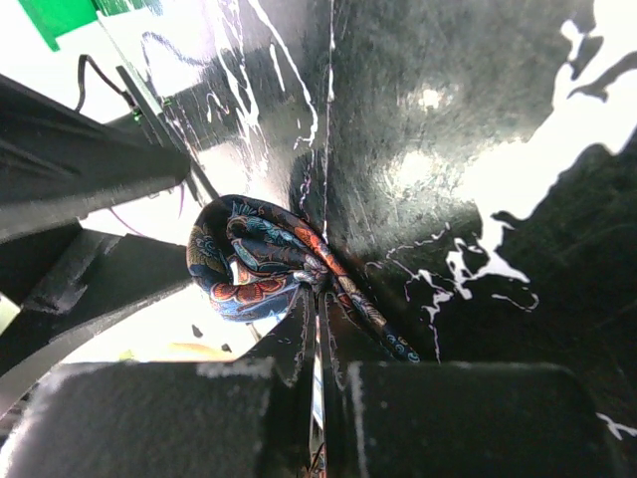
* **less depth (the small loose coil at (249, 260) vs the surface at (281, 35)):** surface at (281, 35)
* **less depth (the surface at (568, 402) vs the surface at (370, 320)):** surface at (568, 402)
* **less depth (the surface at (250, 133) vs the surface at (548, 344)):** surface at (548, 344)
